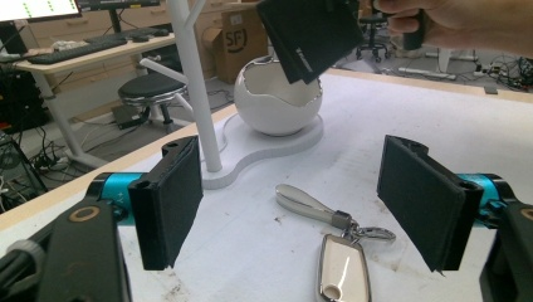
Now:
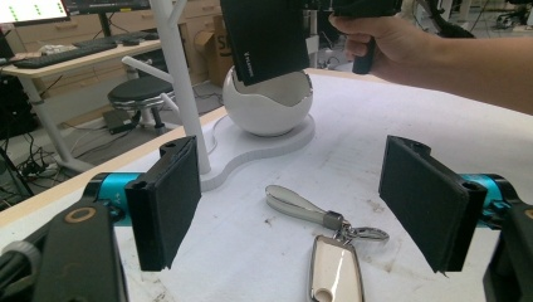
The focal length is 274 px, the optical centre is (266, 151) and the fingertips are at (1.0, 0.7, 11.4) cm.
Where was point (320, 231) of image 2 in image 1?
[329, 230]
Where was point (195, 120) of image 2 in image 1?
[208, 119]
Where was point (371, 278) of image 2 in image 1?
[378, 277]
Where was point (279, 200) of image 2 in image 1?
[288, 199]
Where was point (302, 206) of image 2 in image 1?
[310, 206]
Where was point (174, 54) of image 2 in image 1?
[189, 56]
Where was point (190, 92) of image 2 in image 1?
[204, 92]
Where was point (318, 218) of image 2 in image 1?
[327, 217]
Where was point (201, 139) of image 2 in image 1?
[213, 137]
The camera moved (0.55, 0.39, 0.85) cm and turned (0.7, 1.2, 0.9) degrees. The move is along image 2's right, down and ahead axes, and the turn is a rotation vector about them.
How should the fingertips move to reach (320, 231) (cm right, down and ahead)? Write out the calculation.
In image 1: (329, 230)
Lens distortion: small
Without the rotation = (329, 230) rotated by (-0.7, -1.2, -0.9) degrees = (324, 232)
Disparity in x = 324 − 320 = 4 px, too small to triangulate
Estimated depth ≈ 26.7 cm
Right of the camera = (x − centre x) × depth / focal length = (320 − 266) × 26.7 / 274 = 5.3 cm
Down from the camera = (y − centre y) × depth / focal length = (231 − 151) × 26.7 / 274 = 7.8 cm
Offset = (right, down, depth) − fingertips = (5.3, 7.8, 26.7) − (1.0, 0.7, 11.4) = (4.3, 7.1, 15.3) cm
Between the fingers? no
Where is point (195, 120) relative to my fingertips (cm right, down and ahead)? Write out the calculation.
In image 1: (208, 119)
Lens distortion: small
Without the rotation = (208, 119) rotated by (-0.7, -1.2, -0.9) degrees = (202, 123)
Disparity in x = 202 − 195 = 7 px, too small to triangulate
Estimated depth ≈ 31.4 cm
Right of the camera = (x − centre x) × depth / focal length = (195 − 266) × 31.4 / 274 = -8.1 cm
Down from the camera = (y − centre y) × depth / focal length = (120 − 151) × 31.4 / 274 = -3.6 cm
Offset = (right, down, depth) − fingertips = (-8.1, -3.6, 31.4) − (1.0, 0.7, 11.4) = (-9.1, -4.3, 20.0) cm
Between the fingers? no
